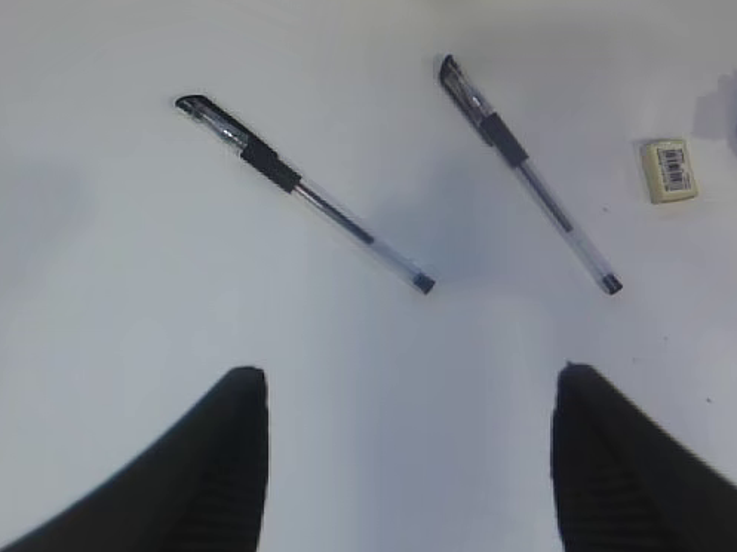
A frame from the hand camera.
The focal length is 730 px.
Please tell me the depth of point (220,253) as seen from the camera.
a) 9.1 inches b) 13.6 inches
b
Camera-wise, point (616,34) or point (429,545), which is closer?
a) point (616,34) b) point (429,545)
b
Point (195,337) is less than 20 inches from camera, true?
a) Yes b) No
a
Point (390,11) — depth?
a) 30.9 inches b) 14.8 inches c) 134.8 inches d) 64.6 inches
b
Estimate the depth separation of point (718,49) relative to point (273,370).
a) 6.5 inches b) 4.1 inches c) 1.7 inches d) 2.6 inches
d
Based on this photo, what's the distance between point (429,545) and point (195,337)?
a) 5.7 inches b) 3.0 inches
a
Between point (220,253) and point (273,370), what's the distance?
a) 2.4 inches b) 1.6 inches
a
